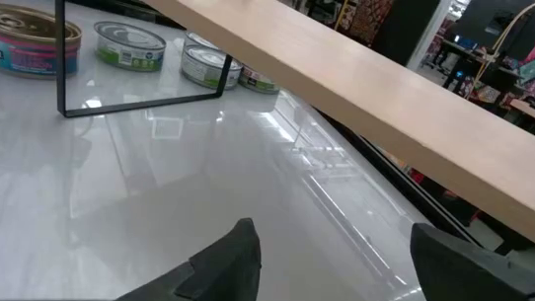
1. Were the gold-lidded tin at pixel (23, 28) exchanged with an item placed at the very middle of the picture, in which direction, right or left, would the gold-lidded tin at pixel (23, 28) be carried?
Right
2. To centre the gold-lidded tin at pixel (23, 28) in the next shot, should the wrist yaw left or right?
Left
